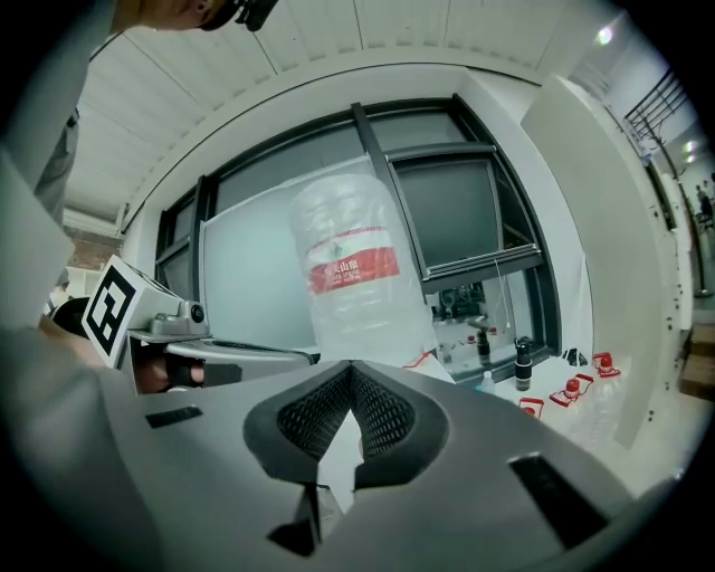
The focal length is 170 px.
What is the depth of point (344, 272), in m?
0.296
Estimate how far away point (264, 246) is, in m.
1.115
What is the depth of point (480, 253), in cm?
98.7
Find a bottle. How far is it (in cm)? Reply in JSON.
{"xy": [369, 308], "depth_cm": 28.8}
